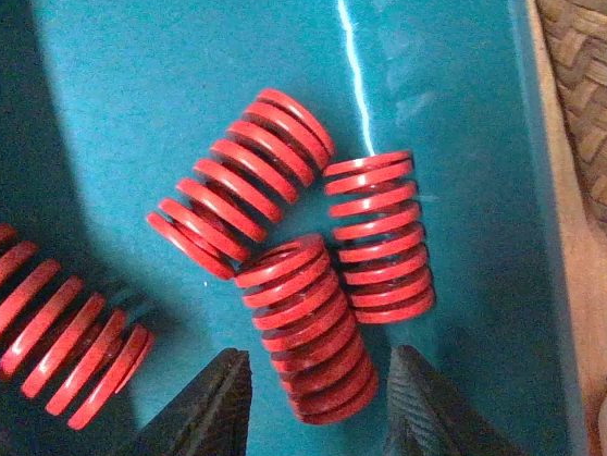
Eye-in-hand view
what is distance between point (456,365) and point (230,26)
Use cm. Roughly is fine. approximately 13 cm
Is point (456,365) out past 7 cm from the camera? yes
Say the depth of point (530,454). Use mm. approximately 118 mm
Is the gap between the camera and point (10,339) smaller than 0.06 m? no
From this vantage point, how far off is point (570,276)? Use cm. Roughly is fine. approximately 19 cm
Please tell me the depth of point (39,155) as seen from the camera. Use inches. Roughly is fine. approximately 5 in
